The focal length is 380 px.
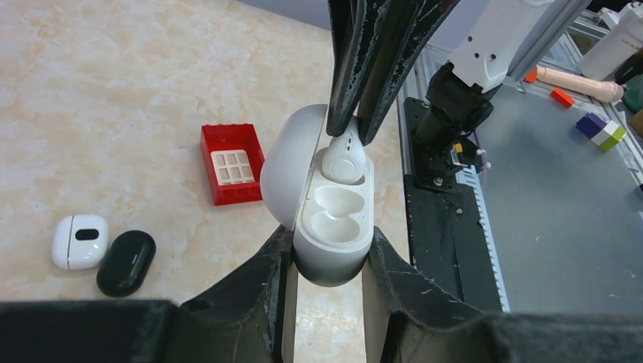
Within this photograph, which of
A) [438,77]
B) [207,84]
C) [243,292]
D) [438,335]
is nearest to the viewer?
[438,335]

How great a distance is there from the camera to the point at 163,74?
0.542 m

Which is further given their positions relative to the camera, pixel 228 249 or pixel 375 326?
pixel 228 249

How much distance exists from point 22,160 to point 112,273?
0.178m

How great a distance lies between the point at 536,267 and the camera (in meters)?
0.522

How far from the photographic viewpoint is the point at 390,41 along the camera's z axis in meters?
0.114

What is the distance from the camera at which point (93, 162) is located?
42.9 centimetres

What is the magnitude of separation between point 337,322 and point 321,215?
31.5cm

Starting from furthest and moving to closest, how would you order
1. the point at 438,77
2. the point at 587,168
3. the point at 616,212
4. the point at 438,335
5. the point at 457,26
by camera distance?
1. the point at 457,26
2. the point at 587,168
3. the point at 616,212
4. the point at 438,77
5. the point at 438,335

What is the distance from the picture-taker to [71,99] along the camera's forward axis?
1.545 feet

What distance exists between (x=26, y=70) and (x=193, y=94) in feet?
0.645

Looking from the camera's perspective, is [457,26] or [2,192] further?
[457,26]

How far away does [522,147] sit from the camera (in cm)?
69.3

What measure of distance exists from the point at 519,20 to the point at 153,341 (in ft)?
1.590

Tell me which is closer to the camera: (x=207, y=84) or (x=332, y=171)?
(x=332, y=171)

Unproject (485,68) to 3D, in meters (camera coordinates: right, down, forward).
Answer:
(0.199, -0.137, 0.459)

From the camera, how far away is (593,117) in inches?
30.60

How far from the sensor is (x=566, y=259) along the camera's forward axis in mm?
550

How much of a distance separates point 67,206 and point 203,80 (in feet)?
0.841

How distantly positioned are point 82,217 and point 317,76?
0.416 m

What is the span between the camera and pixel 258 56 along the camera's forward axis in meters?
0.631

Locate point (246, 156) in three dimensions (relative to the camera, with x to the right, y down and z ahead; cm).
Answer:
(-9.6, -3.2, 49.4)

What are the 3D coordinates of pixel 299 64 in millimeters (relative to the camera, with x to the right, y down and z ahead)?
(-37, -198, 651)
